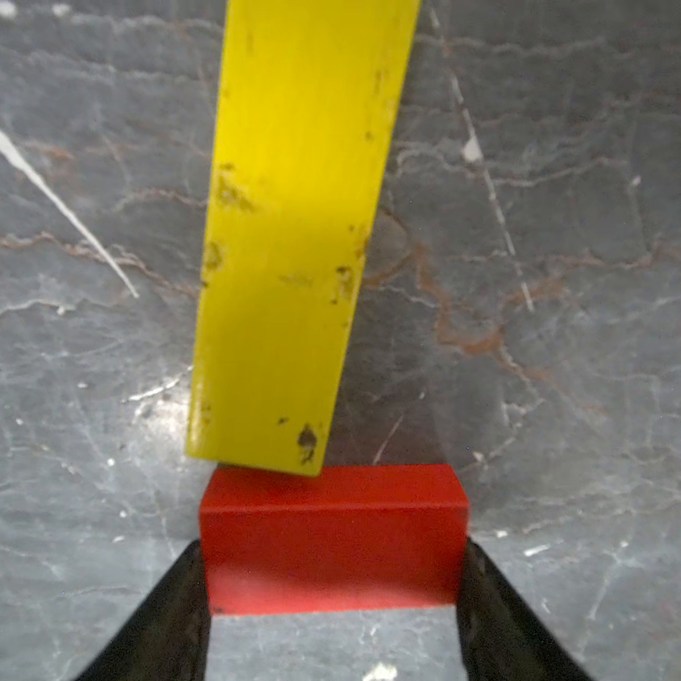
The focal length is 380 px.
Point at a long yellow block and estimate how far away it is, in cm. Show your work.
Position in the image: (313, 60)
Opposite edges: (208, 213), (367, 238)
Span in the image = √((367 − 208)² + (238 − 213)²) = 161 px
Physical span ≈ 2.7 cm
Distance from the camera = focal length × physical span ÷ span in the image = 380 × 2.7 ÷ 161 = 6.4 cm
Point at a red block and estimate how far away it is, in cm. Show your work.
Position in the image: (355, 537)
Opposite edges: (202, 541), (466, 537)
Span in the image = √((466 − 202)² + (541 − 537)²) = 264 px
Physical span ≈ 5.8 cm
Distance from the camera = focal length × physical span ÷ span in the image = 380 × 5.8 ÷ 264 = 8.3 cm
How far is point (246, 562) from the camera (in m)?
0.084
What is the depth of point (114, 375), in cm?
8.7
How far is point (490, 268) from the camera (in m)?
0.083
